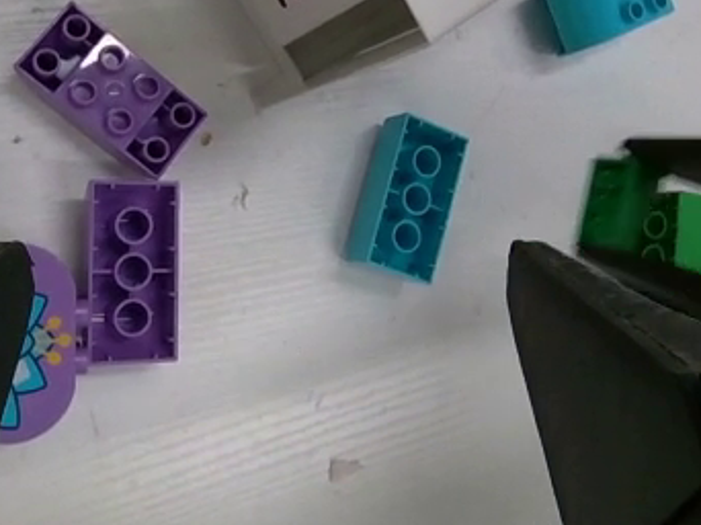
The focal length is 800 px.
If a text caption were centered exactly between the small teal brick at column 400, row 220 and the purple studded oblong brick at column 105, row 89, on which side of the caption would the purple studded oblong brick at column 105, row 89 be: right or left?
left
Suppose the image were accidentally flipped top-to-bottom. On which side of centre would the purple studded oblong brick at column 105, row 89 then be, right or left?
left
